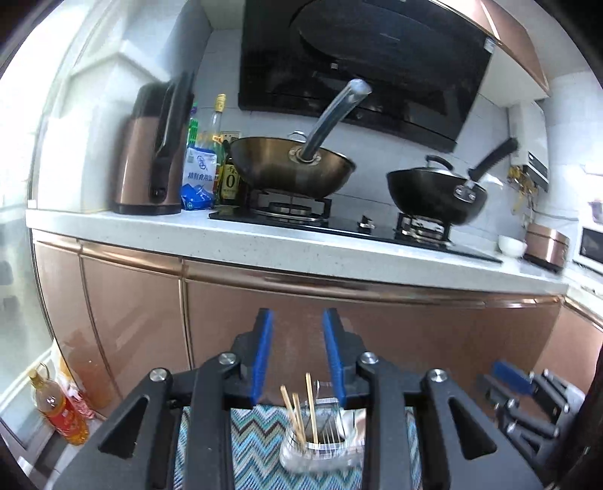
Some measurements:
For the surface at x=257, y=78 versus the surface at x=264, y=111, the deeper object is the surface at x=264, y=111.
Of the two, the surface at x=167, y=276 and the surface at x=436, y=375, the one nearest the camera is the surface at x=436, y=375.
Measured from the camera, the surface at x=164, y=304 is 327mm away.
The surface at x=228, y=92 appears at a camera distance of 731mm.
Straight-line distance, the surface at x=167, y=276 to the surface at x=228, y=92: 801mm.
The distance from the camera to the surface at x=189, y=77 is 267mm.
The direct distance between the surface at x=264, y=111 and the surface at x=257, y=78 works out to 140mm.
